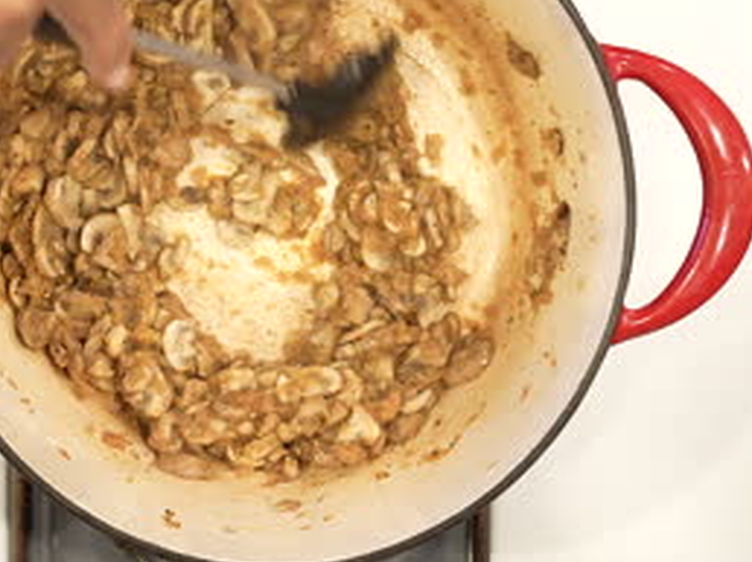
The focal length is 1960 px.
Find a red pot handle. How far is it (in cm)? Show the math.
Location: (715, 184)
Opposite edges: (689, 74), (700, 304)
Size in the image = √((700 - 689)² + (304 - 74)²) = 230 px
Actual size ≈ 8.5 cm
Distance = focal length × actual size / size in the image = 1960 × 8.5 / 230 = 72.4 cm
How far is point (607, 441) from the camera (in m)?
0.830
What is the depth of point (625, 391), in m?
0.829
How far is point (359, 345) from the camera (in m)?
0.834
